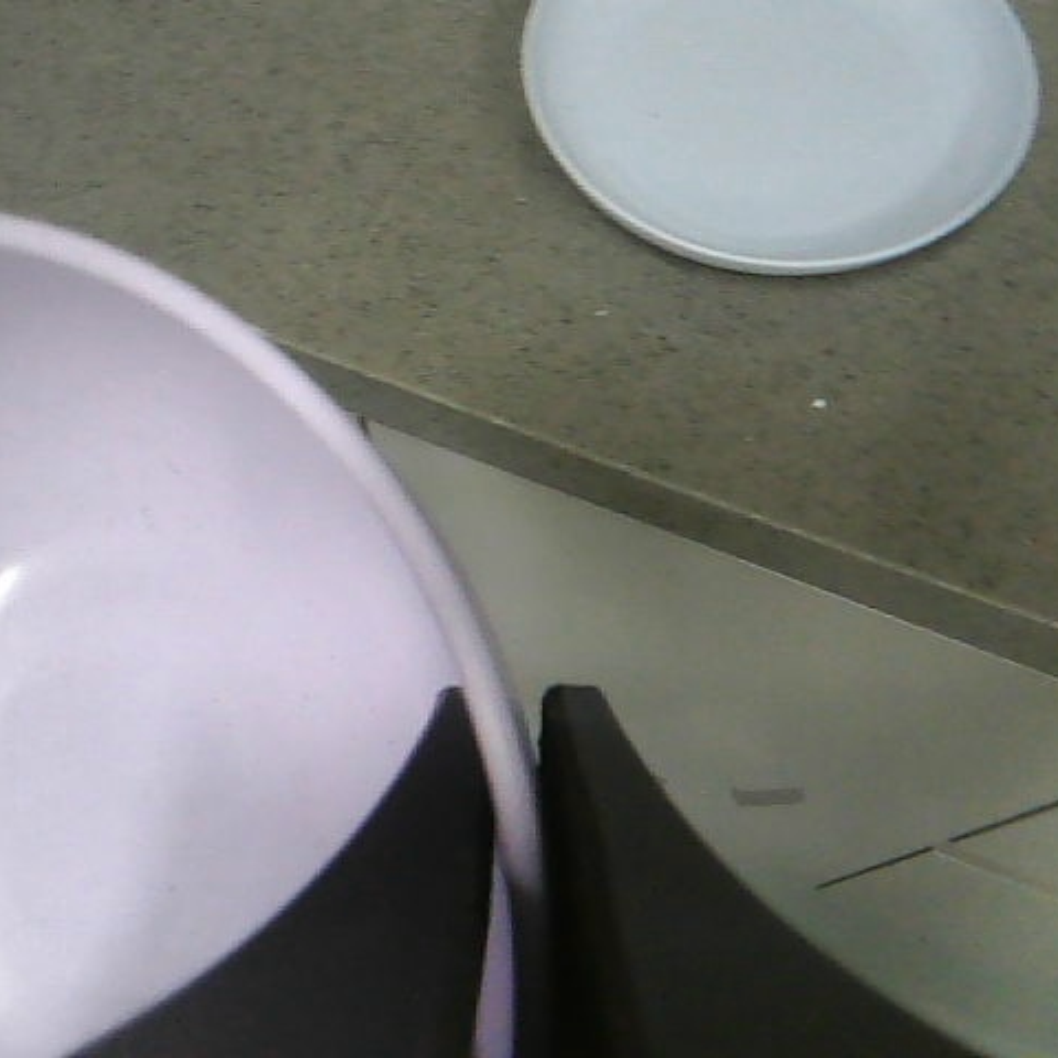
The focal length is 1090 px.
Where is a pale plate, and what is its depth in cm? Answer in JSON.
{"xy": [779, 124], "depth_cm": 47.7}
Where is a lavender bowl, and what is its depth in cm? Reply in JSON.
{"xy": [106, 662], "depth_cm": 15.7}
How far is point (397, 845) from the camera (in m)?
0.084
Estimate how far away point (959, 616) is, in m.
0.388
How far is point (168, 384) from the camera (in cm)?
13.9
